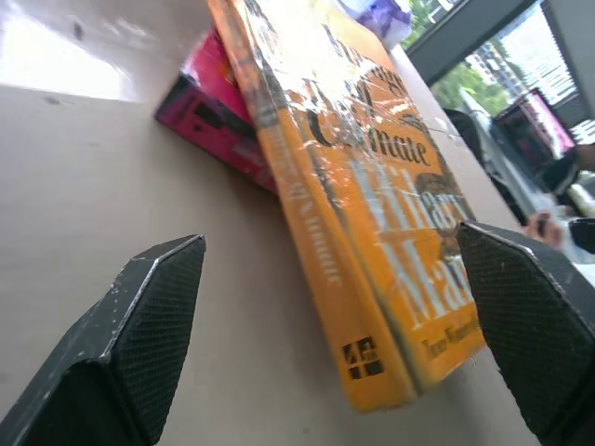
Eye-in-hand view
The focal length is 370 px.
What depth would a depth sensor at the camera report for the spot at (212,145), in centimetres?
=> About 17.1 cm
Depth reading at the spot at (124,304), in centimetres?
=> About 6.5 cm
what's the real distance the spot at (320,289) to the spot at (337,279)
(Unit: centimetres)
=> About 0.8 cm
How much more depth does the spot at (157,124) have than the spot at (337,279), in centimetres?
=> About 2.2 cm
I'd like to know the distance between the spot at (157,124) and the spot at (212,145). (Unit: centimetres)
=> About 2.5 cm
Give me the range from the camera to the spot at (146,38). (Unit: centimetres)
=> About 18.6 cm
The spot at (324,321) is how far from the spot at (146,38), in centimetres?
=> About 16.5 cm
